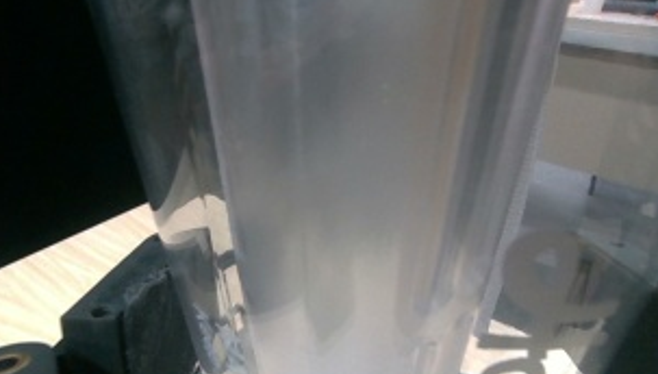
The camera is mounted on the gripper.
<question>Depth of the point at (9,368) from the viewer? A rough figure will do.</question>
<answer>Roughly 6 cm.</answer>
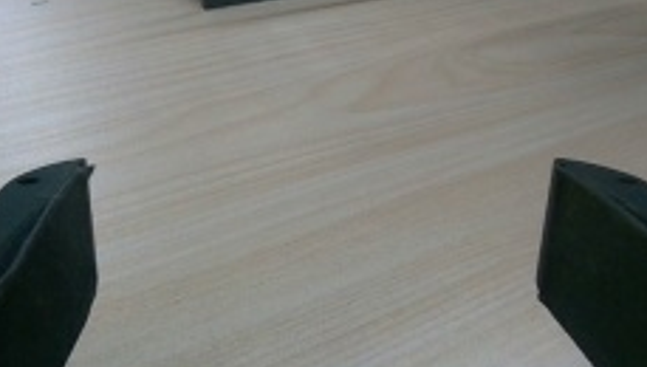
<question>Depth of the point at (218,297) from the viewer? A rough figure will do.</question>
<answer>Roughly 19 cm.</answer>
